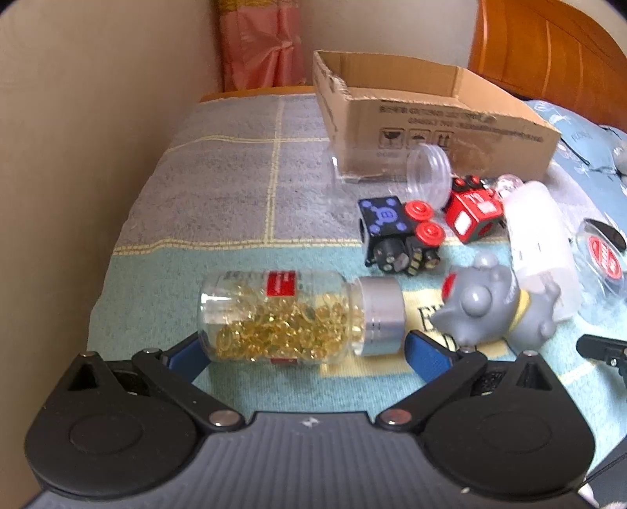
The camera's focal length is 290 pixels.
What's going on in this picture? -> A black gripper with blue fingertips faces a clear bottle of yellow capsules lying on a quilted cloth, with toys, plastic containers and an open cardboard box nearby.
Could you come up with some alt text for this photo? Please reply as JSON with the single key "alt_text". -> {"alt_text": "View over a gripper of a bottle of yellow capsules, small toys and a cardboard box on a patchwork cloth"}
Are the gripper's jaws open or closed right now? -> The gripper is open.
Given point (138, 347) and the red cube at pixel (474, 213), return the one closer to the camera. -> Point (138, 347)
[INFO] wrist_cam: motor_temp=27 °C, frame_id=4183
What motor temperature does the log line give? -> 27 °C
